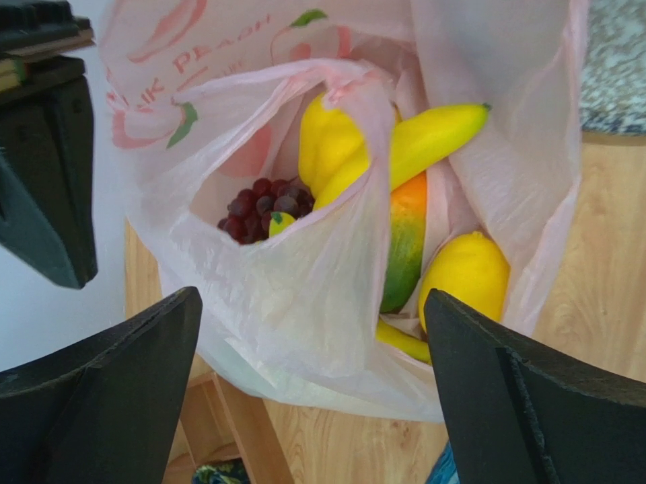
1. Depth reading at the mango near (404, 247) (millimeters)? Reply in plain English.
318 mm from the camera.
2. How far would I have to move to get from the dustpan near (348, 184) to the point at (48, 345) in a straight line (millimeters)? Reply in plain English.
No dustpan in view, so I can't say.
3. Identify whichever of the point at (412, 352) and the point at (377, 278) lies farther from the camera. Reply in plain English.
That would be the point at (412, 352).
